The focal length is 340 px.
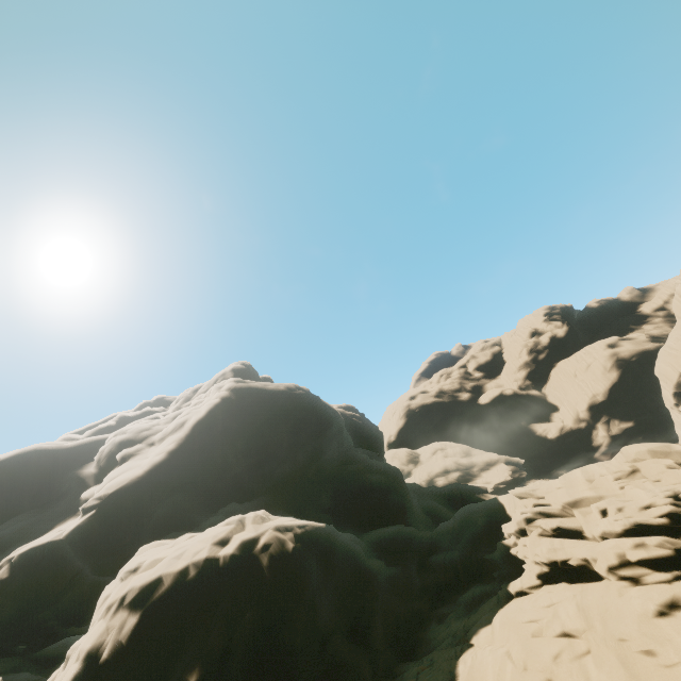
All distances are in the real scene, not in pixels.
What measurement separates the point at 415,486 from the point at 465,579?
19647 mm

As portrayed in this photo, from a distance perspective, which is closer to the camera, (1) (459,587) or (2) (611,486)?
(2) (611,486)

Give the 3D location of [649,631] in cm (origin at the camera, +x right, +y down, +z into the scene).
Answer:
(710, 668, 782)

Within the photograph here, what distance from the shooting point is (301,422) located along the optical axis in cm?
3002

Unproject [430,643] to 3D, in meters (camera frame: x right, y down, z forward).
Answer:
(3.58, 12.06, 13.56)

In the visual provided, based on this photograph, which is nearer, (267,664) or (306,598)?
(267,664)

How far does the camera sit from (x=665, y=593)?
28.7 feet

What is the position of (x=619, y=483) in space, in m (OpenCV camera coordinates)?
(11.07, 5.67, 13.49)

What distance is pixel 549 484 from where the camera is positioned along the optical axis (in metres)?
15.9

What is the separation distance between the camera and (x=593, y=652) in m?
8.66

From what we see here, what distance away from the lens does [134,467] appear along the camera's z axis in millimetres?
23359

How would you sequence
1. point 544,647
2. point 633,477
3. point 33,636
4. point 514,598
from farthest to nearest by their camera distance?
1. point 33,636
2. point 633,477
3. point 514,598
4. point 544,647

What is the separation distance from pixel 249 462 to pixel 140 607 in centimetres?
1519

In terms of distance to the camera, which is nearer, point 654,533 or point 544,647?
point 544,647

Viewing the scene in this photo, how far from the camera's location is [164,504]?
1977cm

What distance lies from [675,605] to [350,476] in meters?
21.2

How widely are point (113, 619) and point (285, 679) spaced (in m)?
6.10

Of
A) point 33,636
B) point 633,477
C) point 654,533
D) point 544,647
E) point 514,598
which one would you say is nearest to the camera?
point 544,647

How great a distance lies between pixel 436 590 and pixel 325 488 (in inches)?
445

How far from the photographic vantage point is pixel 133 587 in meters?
12.1

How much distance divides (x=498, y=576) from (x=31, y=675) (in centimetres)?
1916

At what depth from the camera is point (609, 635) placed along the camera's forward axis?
8328 millimetres

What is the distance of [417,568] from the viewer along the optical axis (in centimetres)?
2009
